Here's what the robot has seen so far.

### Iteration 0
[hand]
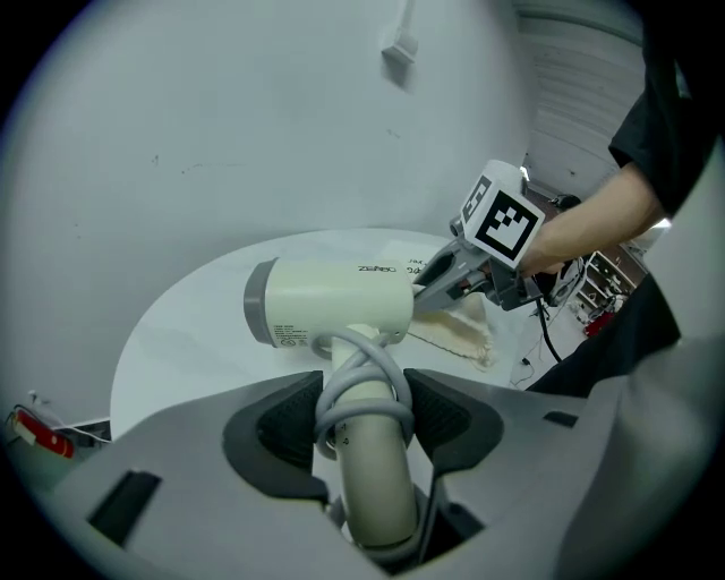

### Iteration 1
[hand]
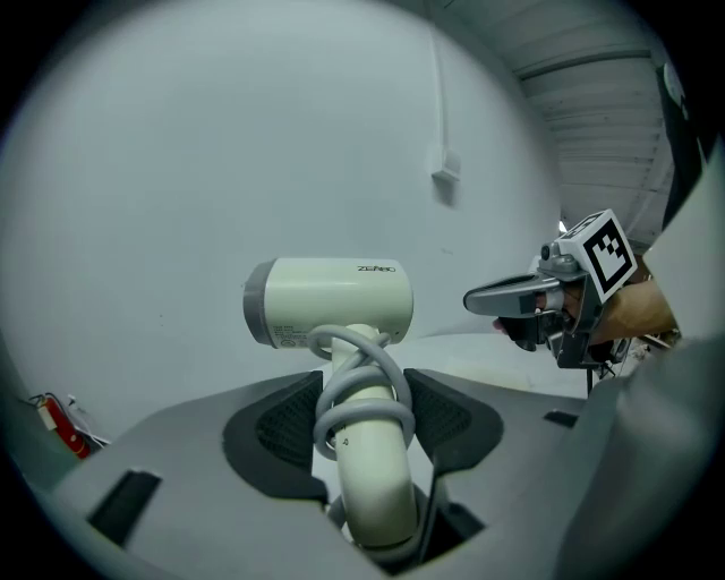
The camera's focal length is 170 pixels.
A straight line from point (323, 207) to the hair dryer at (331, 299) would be 0.32 m long.
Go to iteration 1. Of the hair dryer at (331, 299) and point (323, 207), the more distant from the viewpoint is point (323, 207).
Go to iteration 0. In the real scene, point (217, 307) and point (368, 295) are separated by 0.24 m, point to point.
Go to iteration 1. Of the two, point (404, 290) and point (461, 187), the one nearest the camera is point (404, 290).
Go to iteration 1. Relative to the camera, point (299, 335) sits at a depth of 0.11 m.
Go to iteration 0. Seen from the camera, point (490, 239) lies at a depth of 0.14 m.
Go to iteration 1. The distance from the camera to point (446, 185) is 0.45 m.
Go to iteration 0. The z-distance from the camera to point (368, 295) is 0.11 m.
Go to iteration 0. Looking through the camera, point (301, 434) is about 0.06 m away.
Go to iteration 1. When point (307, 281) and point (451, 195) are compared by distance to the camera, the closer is point (307, 281).
